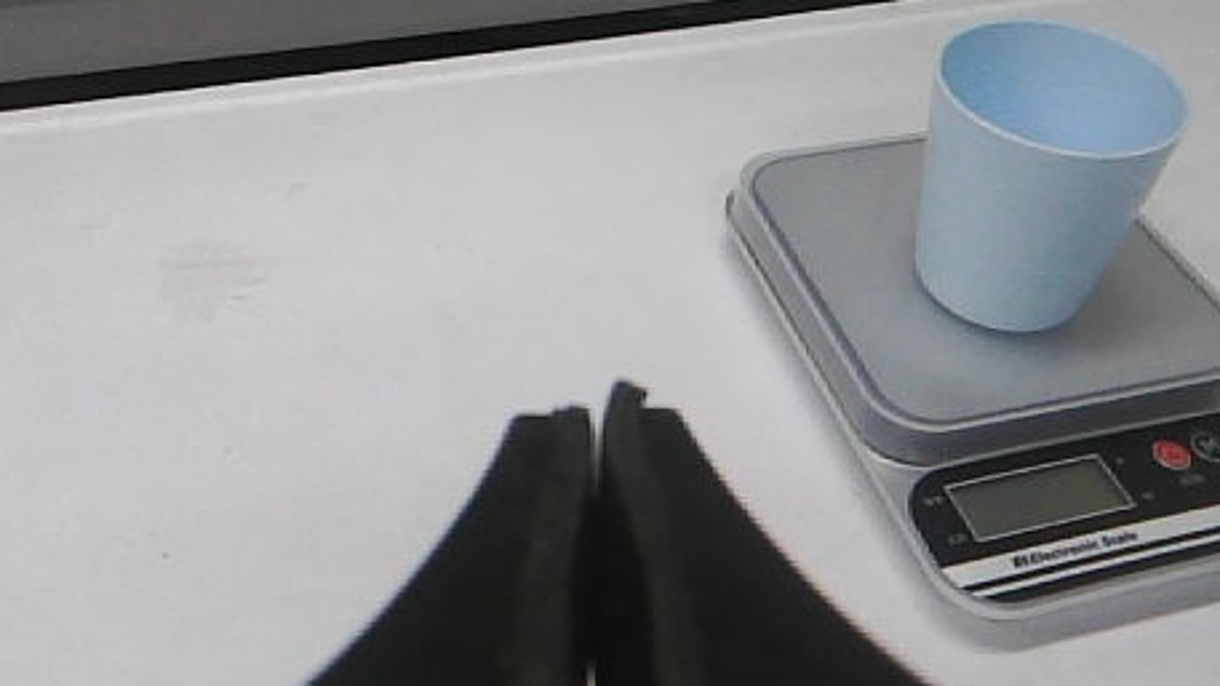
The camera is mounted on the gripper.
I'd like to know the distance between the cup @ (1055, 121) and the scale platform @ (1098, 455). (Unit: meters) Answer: 0.110 m
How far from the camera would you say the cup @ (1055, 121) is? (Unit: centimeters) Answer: 44.2 cm
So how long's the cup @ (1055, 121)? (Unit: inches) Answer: 4.0 in
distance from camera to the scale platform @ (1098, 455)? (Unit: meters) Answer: 0.416 m
